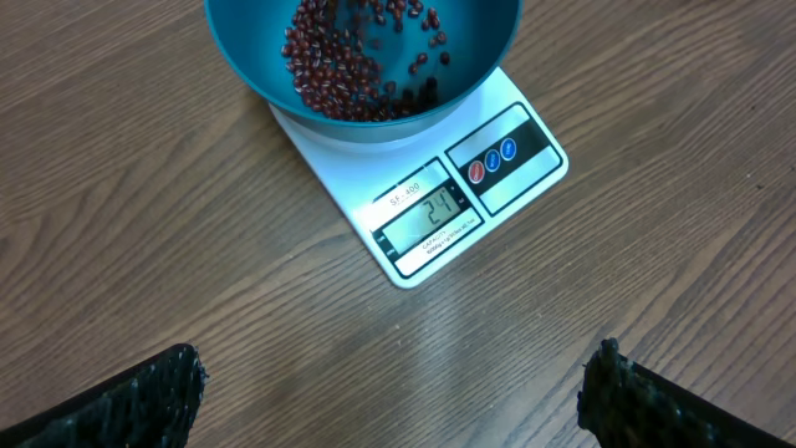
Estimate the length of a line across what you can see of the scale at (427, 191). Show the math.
Actual size ≈ 15.1 cm
Edge pixels: (336, 202), (509, 78)
Size in pixels = √((509 - 336)² + (202 - 78)²) = 213 px
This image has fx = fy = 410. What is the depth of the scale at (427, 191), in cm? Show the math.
Depth = focal length · actual size / size in pixels = 410 · 15.1 / 213 = 29.1 cm
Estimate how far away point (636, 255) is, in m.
0.288
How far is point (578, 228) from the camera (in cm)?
29.1
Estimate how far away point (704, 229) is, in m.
0.293
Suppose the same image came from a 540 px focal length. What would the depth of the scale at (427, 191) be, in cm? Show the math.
Depth = focal length · actual size / size in pixels = 540 · 15.1 / 213 = 38.3 cm
